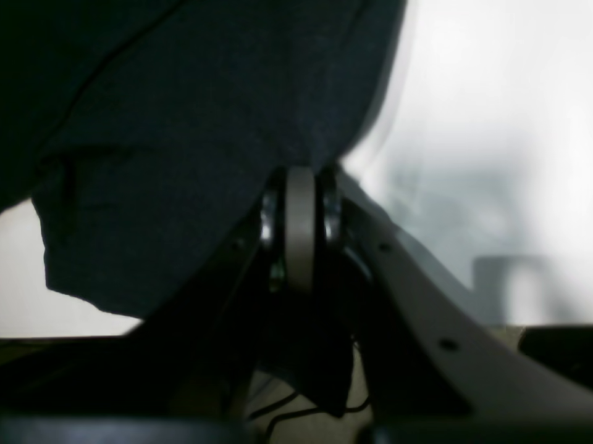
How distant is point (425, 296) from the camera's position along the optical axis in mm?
67

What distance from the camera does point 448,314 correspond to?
0.06m

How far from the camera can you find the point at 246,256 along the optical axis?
83 mm

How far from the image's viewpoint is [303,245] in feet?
0.31

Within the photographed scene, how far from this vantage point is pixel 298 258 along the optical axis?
9.5cm

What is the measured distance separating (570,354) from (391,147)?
0.77 metres

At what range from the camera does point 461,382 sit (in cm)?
4.8

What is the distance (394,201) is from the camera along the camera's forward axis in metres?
0.15

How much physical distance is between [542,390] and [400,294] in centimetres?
2.7

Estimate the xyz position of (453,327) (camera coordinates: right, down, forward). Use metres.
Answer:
(0.028, 0.019, 0.059)

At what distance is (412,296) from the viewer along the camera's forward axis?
67mm

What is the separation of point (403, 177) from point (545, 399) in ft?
0.37

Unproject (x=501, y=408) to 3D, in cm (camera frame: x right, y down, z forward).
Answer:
(2.7, 2.5, 4.4)

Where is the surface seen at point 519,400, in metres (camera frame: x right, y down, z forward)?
(0.031, 0.025, 0.045)

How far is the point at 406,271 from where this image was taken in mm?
74
